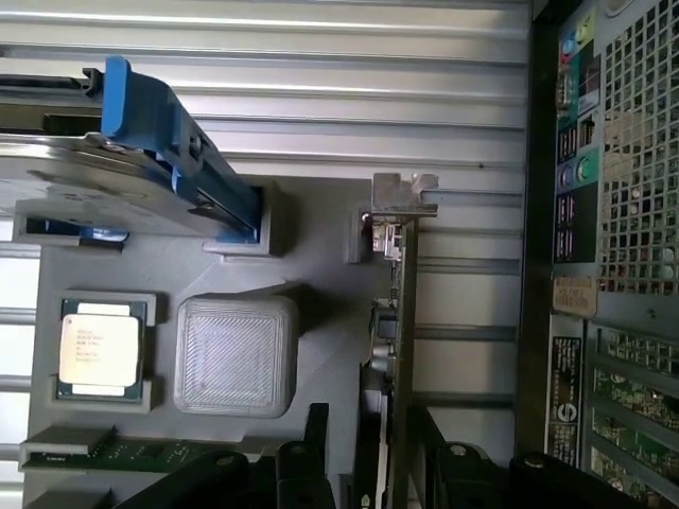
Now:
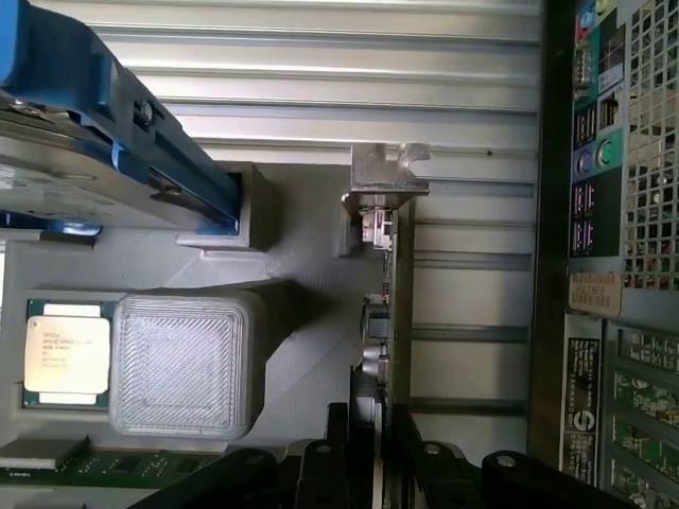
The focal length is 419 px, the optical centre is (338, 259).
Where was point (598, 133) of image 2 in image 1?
[578, 150]
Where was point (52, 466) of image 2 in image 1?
[85, 451]
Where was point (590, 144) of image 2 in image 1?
[571, 160]
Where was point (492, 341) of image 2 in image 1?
[484, 340]
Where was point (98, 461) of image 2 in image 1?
[125, 448]
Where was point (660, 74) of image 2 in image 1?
[629, 102]
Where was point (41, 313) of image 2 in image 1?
[76, 311]
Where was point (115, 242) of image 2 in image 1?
[141, 247]
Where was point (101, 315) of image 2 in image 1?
[130, 314]
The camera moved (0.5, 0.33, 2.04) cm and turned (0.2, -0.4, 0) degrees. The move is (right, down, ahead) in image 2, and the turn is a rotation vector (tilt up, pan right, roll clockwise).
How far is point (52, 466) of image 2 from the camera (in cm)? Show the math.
Match in image 1: (85, 451)
Lens distortion: small
With the camera's turn undone = (85, 451) rotated by (-0.2, 0.4, 0) degrees = (89, 452)
Parallax in x = 89 - 52 = 37 px
Pixels from centre = 89 - 338 = -249 px
Depth = (focal length * move right - pixels from centre * move ahead) / parallax = (419 * 0.5 - (-249) * 2.04) / 37 = (209.5 - (-507.96)) / 37 = 717.46 / 37 = 19.4 cm
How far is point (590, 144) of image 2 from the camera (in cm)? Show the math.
Match in image 1: (571, 160)
Lens distortion: small
With the camera's turn undone = (571, 160) rotated by (-0.2, 0.4, 0) degrees = (575, 161)
Parallax in y = 161 - 144 = 17 px
Pixels from centre = 161 - 259 = -98 px
Depth = (focal length * move down - pixels from centre * move ahead) / parallax = (419 * 0.33 - (-98) * 2.04) / 17 = (138.27 - (-199.92)) / 17 = 338.19 / 17 = 19.9 cm
